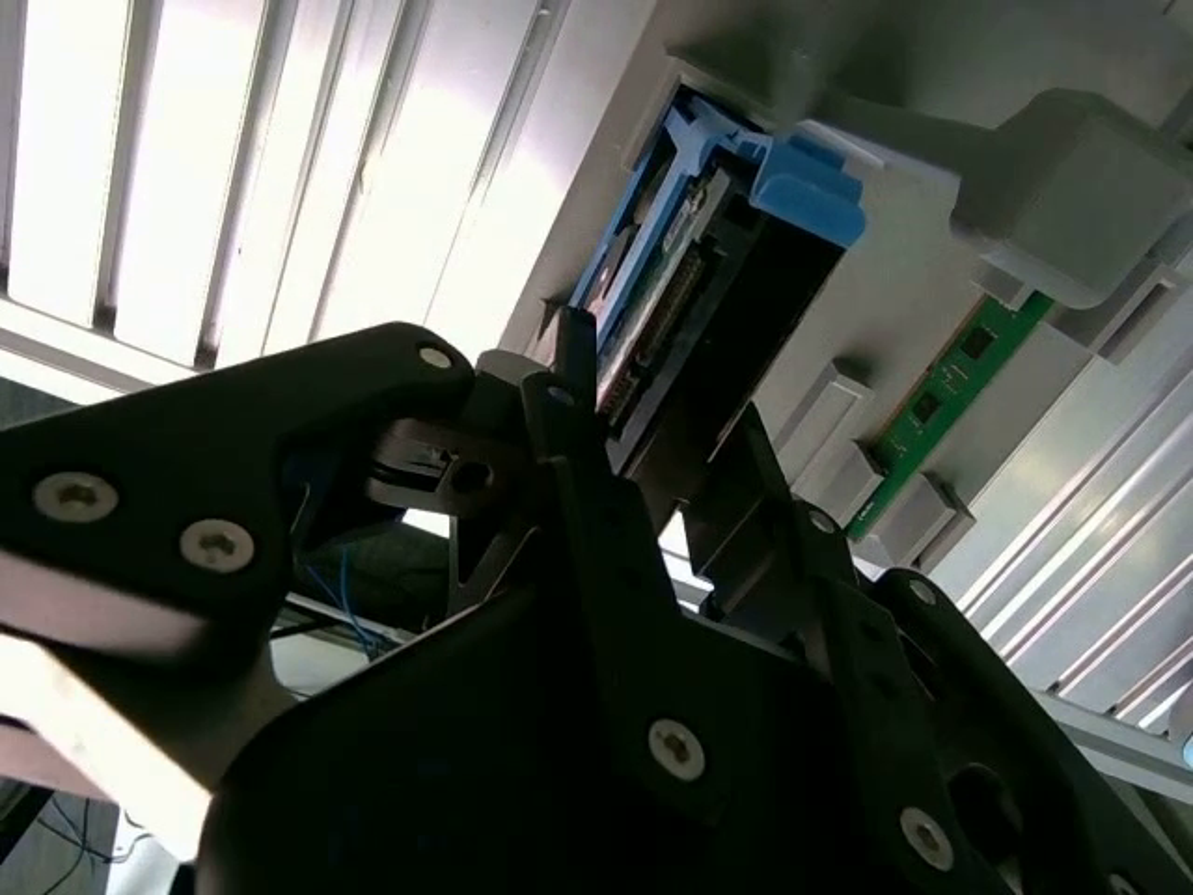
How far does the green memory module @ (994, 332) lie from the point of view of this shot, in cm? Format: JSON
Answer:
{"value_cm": 26.0}
